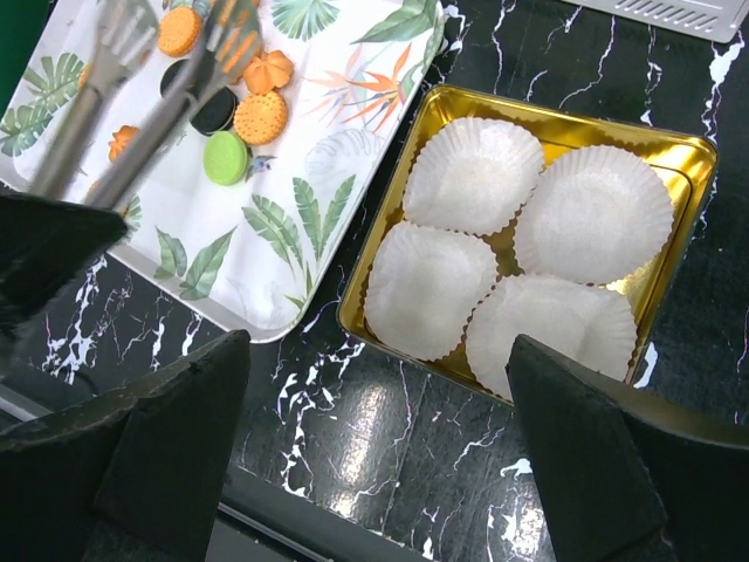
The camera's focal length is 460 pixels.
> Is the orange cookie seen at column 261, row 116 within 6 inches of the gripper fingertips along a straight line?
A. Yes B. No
B
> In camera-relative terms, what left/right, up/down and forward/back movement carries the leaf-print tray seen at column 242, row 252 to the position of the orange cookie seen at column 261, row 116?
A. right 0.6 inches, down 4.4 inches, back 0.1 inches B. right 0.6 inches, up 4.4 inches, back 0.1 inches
B
